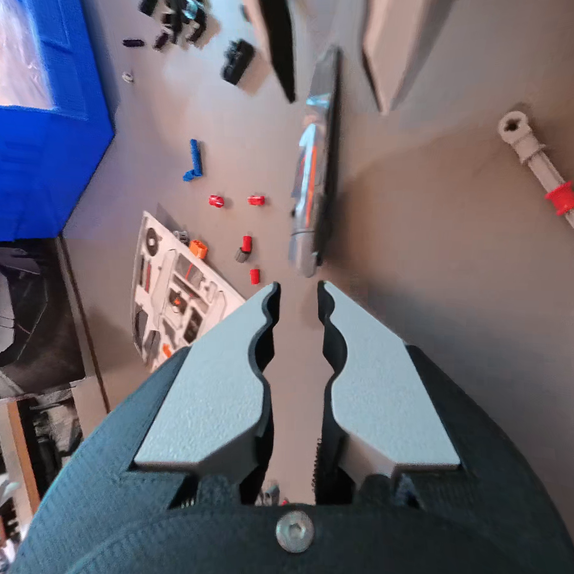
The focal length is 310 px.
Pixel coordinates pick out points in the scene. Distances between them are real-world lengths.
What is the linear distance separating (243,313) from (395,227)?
0.080 meters

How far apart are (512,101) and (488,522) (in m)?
0.129

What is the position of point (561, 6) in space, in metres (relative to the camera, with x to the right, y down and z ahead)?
(0.086, -0.086, 0.102)

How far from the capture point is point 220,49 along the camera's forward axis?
0.691ft

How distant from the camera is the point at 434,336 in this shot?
130mm

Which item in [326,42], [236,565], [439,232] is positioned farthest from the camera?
[326,42]

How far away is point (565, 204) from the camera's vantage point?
3.79 inches

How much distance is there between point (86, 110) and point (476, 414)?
361mm

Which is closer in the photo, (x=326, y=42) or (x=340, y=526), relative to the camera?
(x=340, y=526)

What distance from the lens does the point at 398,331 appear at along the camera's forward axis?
14.1cm

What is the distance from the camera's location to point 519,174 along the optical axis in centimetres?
11.0

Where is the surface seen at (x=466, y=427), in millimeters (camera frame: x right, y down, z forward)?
(41, 32, 65)

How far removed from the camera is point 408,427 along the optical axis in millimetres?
66

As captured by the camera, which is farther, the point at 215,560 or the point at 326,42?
the point at 326,42

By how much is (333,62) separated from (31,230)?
472mm

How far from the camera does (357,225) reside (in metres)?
0.153

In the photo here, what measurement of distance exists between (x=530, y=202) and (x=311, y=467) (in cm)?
17.5

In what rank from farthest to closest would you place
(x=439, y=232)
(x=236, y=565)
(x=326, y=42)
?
(x=326, y=42)
(x=439, y=232)
(x=236, y=565)

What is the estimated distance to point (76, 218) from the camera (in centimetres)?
42.8

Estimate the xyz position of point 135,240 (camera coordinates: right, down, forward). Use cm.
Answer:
(-14.8, -4.3, 31.8)

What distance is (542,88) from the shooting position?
0.105 metres

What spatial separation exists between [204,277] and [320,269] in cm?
10.5

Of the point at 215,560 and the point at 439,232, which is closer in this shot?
the point at 215,560
